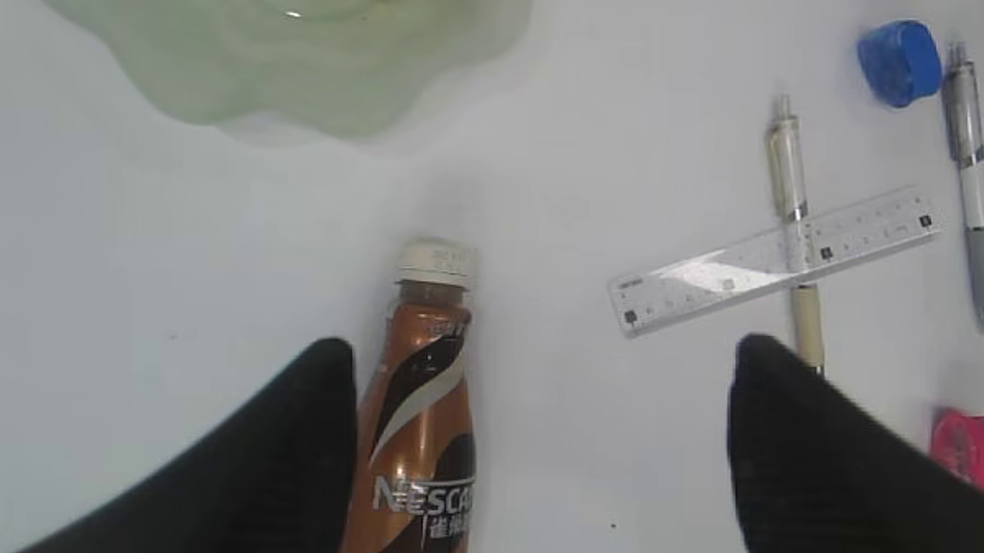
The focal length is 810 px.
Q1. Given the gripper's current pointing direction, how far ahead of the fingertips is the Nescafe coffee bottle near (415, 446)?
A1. 165 millimeters.

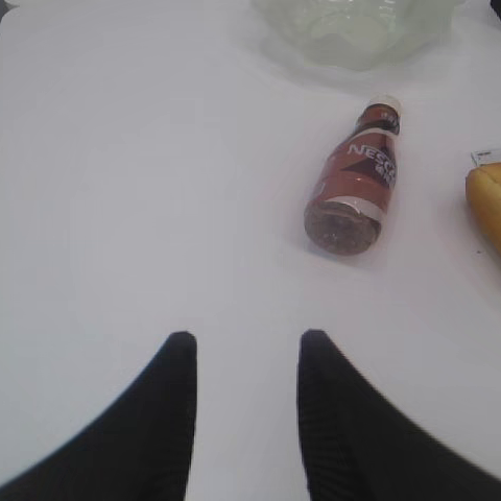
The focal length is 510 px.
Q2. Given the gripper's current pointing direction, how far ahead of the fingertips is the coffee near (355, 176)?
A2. 271 millimeters.

